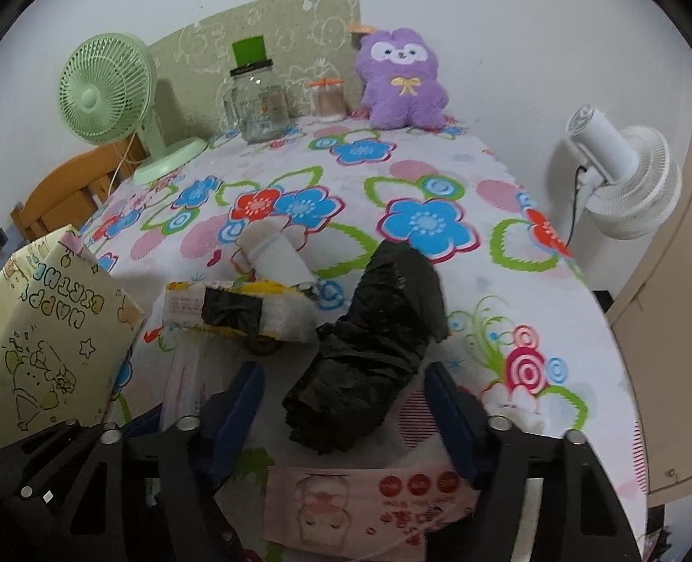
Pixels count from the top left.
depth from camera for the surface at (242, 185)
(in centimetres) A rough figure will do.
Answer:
31 centimetres
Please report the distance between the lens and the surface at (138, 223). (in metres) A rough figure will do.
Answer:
0.30 metres
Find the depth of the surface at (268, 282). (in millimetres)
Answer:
127 millimetres
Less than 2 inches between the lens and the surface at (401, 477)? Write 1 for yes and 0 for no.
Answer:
0
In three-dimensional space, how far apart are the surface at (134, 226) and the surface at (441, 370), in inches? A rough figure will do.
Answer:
15 inches
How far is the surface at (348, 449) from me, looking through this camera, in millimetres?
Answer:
107 millimetres
